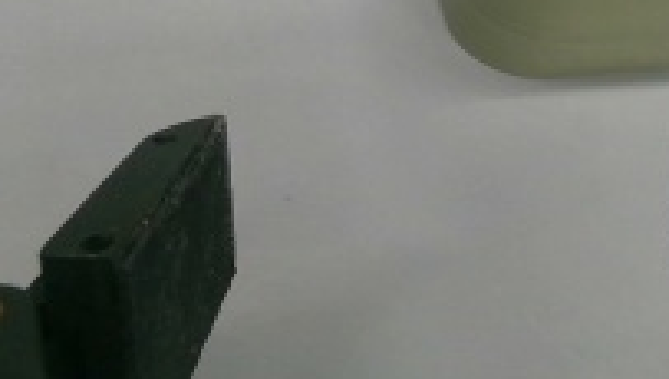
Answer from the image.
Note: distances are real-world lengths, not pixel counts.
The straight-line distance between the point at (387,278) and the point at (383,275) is 0.001 meters.
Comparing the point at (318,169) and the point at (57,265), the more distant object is the point at (318,169).
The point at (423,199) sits 0.157 meters from the camera.
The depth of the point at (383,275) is 0.147 meters.
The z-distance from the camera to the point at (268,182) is 0.156 meters.
